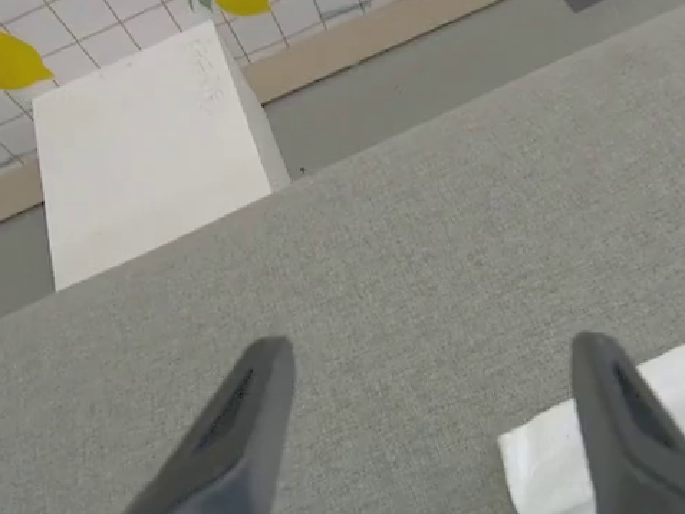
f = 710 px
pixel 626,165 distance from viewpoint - 31 cm.
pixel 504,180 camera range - 33 cm.
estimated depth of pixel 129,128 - 75 cm.
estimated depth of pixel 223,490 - 8 cm.
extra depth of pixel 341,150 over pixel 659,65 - 52 cm.
